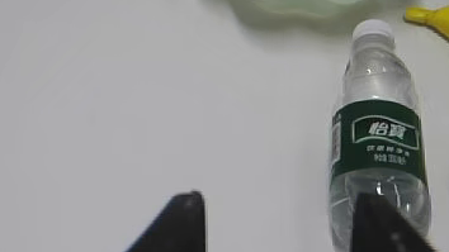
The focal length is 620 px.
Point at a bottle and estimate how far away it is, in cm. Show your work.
Pixel: (378, 156)
Edge pixels: (331, 138), (420, 127)
Size in pixels = sqrt((420 - 331)^2 + (138 - 127)^2) = 90 px
Physical size: about 5.5 cm
Distance from the camera = focal length * physical size / size in pixels = 620 * 5.5 / 90 = 37.9 cm
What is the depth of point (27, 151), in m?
0.418
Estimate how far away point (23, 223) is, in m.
0.382
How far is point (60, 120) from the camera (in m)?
0.437
